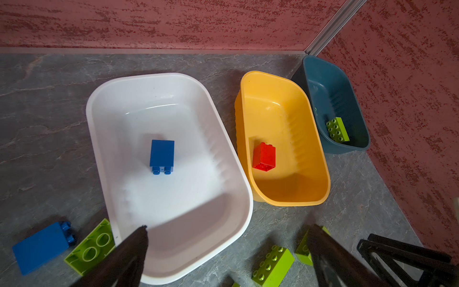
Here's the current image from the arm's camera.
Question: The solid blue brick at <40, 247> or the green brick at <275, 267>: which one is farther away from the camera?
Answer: Seen from the camera, of the solid blue brick at <40, 247> and the green brick at <275, 267> the further one is the green brick.

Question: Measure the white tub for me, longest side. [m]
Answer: The longest side of the white tub is approximately 0.245 meters.

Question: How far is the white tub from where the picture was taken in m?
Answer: From where the picture was taken, the white tub is about 0.254 meters away.

